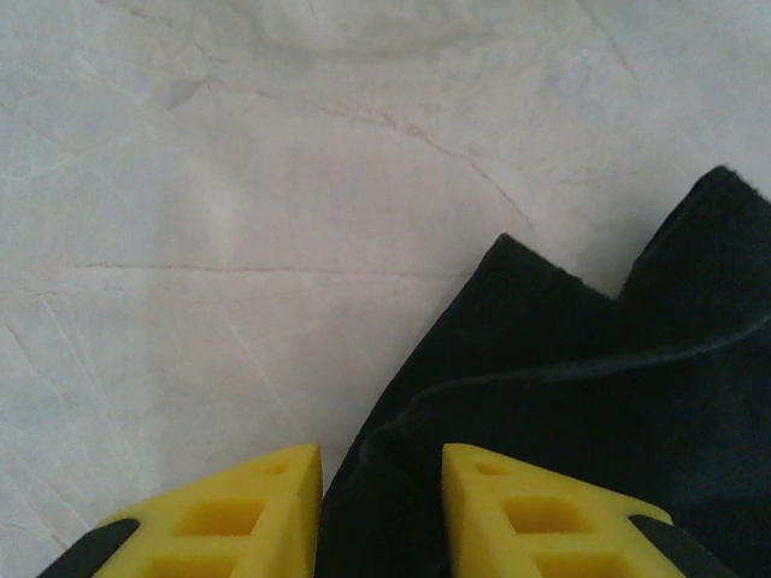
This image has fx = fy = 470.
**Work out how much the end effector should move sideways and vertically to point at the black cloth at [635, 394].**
right: 0.053 m and up: 0.010 m

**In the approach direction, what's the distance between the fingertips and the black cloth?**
about 0.011 m

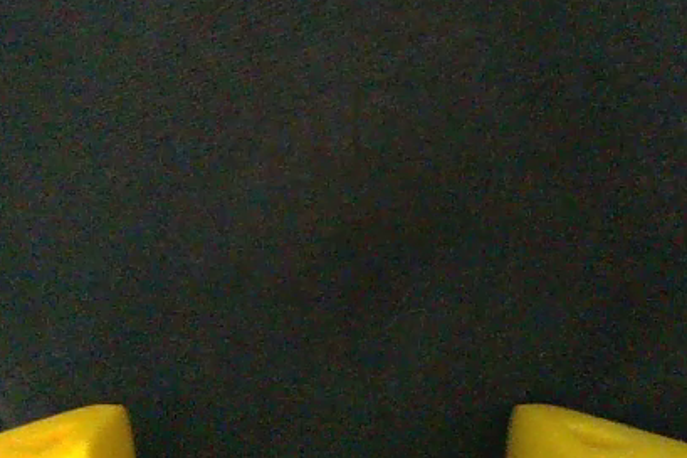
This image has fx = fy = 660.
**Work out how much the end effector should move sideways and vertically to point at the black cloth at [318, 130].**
left: 0.000 m and up: 0.035 m

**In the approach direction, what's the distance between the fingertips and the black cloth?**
about 0.032 m

